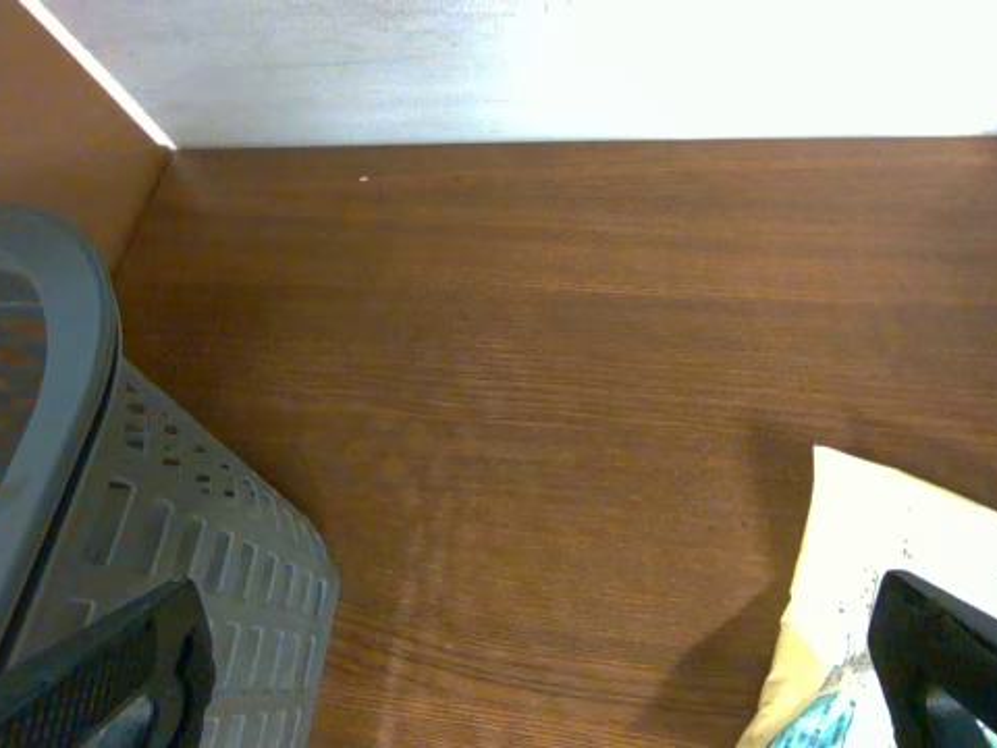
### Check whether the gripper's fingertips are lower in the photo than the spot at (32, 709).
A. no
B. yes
A

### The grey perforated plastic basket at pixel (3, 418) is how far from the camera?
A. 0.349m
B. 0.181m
A

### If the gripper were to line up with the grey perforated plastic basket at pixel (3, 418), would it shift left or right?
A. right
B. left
B

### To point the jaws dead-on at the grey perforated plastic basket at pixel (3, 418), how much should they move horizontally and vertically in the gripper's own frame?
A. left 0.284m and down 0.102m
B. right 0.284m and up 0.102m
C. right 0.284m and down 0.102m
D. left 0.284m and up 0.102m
A

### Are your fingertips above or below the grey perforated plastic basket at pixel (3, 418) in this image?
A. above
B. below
B

